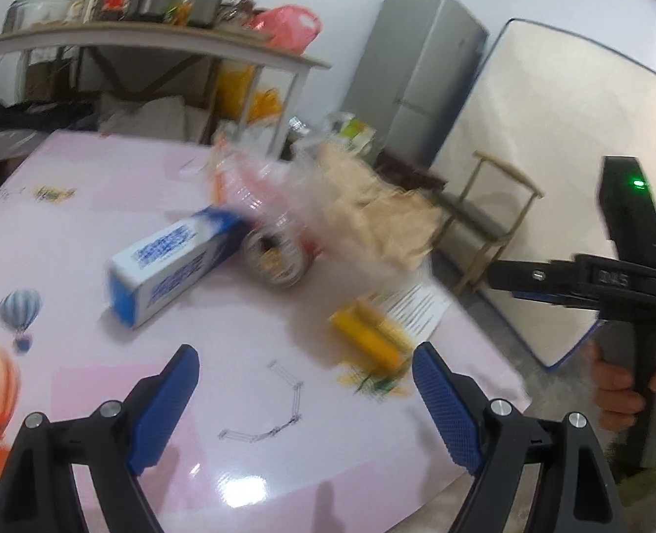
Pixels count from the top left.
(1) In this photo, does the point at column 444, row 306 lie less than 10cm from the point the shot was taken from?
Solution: no
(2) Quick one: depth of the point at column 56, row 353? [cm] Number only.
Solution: 12.8
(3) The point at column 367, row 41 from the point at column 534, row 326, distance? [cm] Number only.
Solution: 218.6
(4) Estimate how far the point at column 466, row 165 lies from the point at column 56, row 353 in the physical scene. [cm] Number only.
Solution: 199.1
